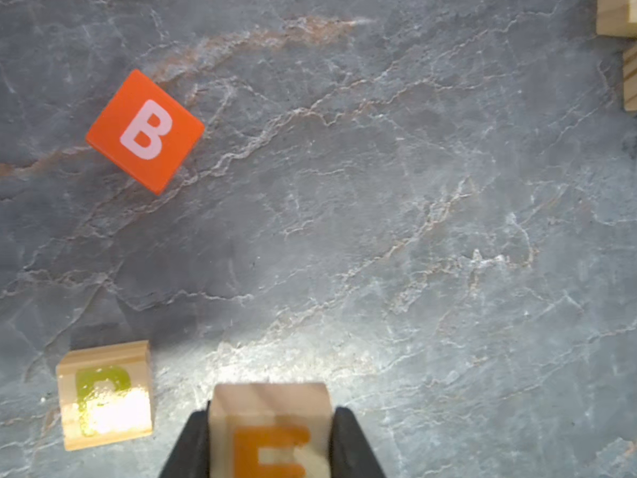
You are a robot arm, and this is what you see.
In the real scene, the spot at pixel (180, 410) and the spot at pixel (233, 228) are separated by 2.8 inches, point to point.
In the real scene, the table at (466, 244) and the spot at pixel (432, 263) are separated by 0.8 inches, point to point.
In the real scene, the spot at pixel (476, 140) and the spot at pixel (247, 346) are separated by 5.4 inches, point to point.
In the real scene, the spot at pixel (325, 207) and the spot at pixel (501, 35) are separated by 4.5 inches, point to point.
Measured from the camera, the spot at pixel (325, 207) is 6.2 inches away.
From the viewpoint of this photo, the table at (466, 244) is 7.2 inches away.
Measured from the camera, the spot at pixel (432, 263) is 7.0 inches away.
